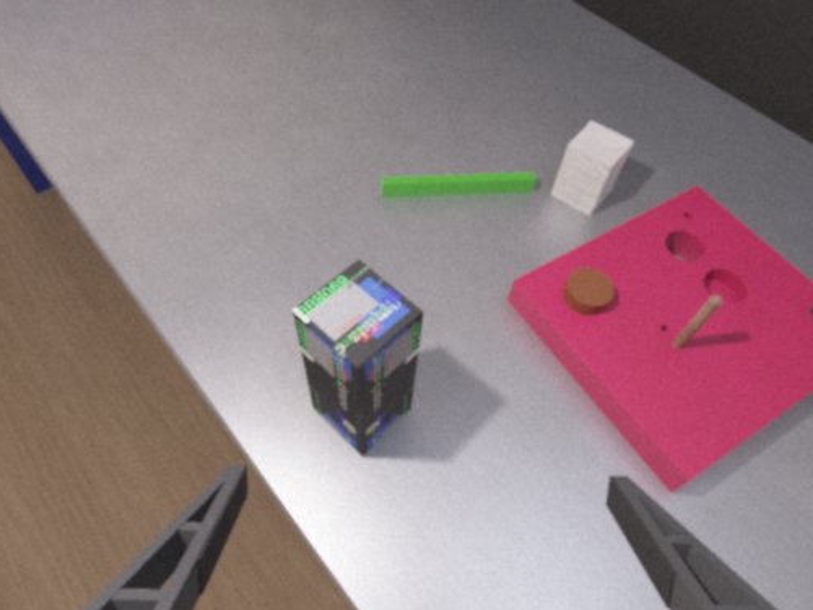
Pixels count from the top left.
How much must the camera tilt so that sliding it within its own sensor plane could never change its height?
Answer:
34 deg.
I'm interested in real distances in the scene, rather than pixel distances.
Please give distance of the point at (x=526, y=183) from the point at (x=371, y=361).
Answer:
11.5 inches.
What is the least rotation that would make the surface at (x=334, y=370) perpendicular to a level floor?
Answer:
0 deg.
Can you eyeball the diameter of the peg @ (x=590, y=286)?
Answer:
1.3 inches.
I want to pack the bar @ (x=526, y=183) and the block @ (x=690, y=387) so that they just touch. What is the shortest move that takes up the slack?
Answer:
3.2 inches.
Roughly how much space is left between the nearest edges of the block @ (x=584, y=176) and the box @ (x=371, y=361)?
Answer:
9.4 inches.
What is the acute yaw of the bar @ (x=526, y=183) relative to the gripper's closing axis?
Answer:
6 deg.
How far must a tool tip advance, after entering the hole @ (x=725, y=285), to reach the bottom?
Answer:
0.6 inches.
